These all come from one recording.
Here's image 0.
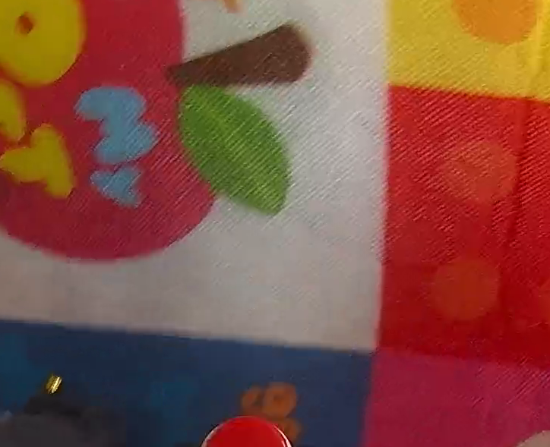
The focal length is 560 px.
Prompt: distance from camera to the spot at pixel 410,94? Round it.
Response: Approx. 15 centimeters.

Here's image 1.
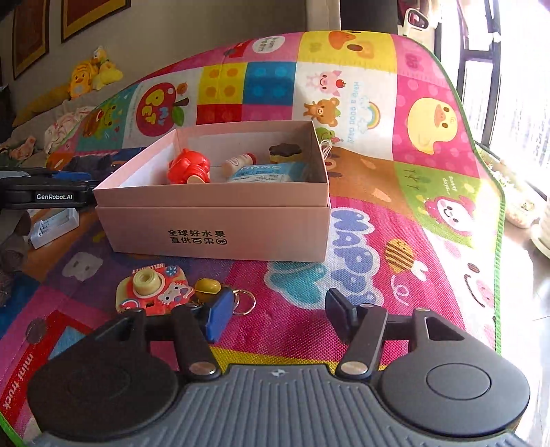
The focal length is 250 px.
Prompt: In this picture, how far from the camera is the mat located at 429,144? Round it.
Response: Approx. 43 centimeters.

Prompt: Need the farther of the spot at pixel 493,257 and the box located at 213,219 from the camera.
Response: The spot at pixel 493,257.

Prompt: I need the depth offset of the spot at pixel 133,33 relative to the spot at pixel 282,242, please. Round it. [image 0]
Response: Approx. -3 centimeters.

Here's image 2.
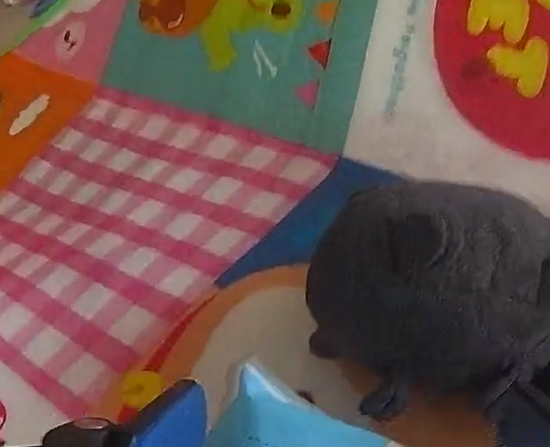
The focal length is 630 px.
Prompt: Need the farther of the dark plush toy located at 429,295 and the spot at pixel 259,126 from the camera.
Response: The spot at pixel 259,126.

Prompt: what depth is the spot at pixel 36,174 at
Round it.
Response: Approx. 40 centimeters.

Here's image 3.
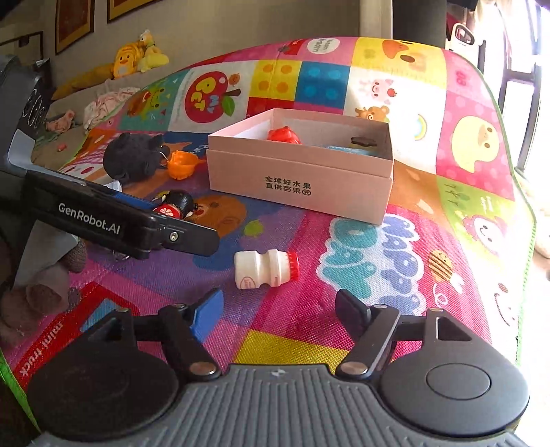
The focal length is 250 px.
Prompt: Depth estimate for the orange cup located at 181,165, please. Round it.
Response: Approx. 33 centimeters.

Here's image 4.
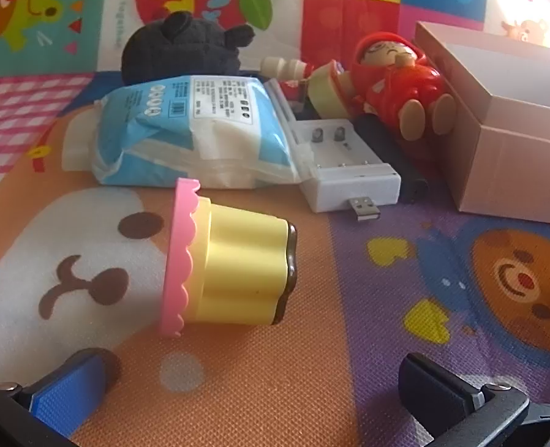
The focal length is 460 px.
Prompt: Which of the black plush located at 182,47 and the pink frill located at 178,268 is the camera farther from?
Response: The black plush.

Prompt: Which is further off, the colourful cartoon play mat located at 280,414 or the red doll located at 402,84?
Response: The red doll.

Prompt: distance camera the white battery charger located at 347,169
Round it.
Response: Approx. 23 centimeters.

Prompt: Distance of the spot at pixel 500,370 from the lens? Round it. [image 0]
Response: Approx. 18 centimeters.

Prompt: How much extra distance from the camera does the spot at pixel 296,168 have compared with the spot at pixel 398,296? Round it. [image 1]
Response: Approx. 7 centimeters.

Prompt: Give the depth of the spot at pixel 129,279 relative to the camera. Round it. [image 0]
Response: Approx. 21 centimeters.

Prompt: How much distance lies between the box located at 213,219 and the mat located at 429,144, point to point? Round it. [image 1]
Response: Approx. 46 centimeters.

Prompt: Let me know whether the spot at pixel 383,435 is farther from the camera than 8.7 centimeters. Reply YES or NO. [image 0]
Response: YES.

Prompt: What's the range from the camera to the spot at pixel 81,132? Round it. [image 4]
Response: Approx. 30 centimeters.

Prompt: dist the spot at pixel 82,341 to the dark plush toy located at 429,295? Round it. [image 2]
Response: Approx. 16 centimeters.

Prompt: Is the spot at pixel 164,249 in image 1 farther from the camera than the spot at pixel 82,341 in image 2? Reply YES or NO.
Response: NO.

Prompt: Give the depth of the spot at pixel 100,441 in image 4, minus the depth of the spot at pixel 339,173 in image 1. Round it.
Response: -21 centimeters.

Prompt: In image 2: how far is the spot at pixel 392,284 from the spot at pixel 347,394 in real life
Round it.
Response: Approx. 6 centimeters.

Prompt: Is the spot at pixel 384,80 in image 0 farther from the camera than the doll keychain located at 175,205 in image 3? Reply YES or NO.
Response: NO.

